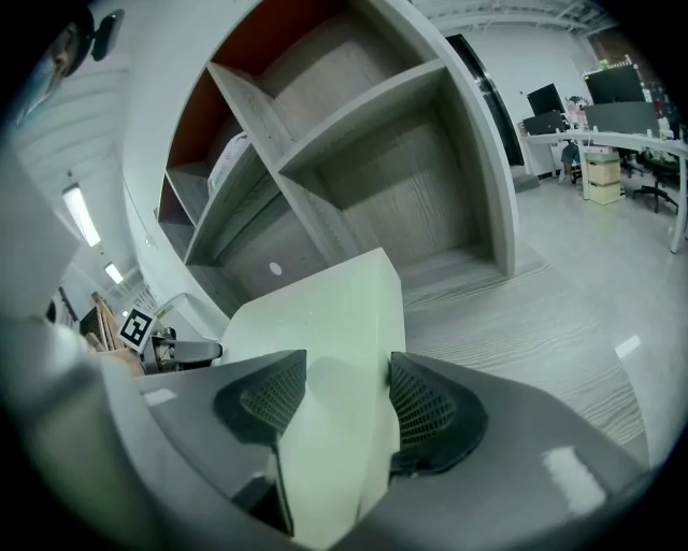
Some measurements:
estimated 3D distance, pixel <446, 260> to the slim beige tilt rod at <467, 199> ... Not visible.
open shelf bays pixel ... <366, 150>
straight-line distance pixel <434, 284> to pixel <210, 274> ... 0.780 metres.
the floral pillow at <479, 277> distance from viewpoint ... Not found.
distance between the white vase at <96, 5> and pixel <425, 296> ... White vase not found.
